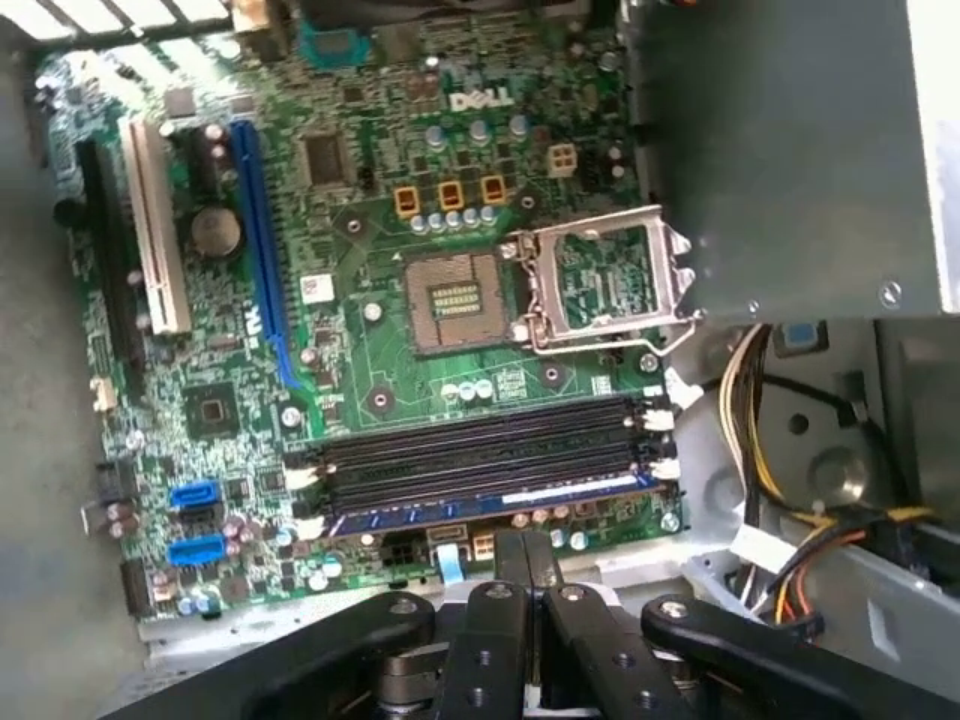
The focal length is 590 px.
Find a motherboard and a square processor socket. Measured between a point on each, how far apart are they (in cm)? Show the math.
Motherboard: pixel (345, 285), depth ≈ 25.3 cm
Square processor socket: pixel (455, 296), depth ≈ 25.4 cm
Offset in the image plane ≈ 4.7 cm
Depth offset = 25.4 − 25.3 = 0.1 cm
Total distance = √(offset in the image plane² + depth offset²) = √(4.7² + 0.1²) = 4.7 cm
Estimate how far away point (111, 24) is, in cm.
23.6
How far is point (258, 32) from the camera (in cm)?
22.5
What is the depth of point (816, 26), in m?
0.144
